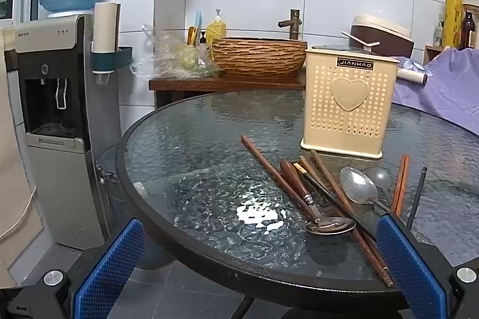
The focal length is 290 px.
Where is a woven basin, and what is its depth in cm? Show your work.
Location: (238, 56)
Edge pixels: (258, 76), (260, 39)
Size in the image = √((260 - 258)² + (76 - 39)²) = 37 px
Actual size ≈ 13.5 cm
Depth = focal length × actual size / size in the image = 290 × 13.5 / 37 = 105.8 cm
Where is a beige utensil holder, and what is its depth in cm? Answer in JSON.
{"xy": [350, 86], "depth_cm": 40.5}
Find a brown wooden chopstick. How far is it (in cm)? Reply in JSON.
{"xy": [277, 177], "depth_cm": 36.3}
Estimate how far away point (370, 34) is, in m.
1.131
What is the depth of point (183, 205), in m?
0.301
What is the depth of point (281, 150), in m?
0.452
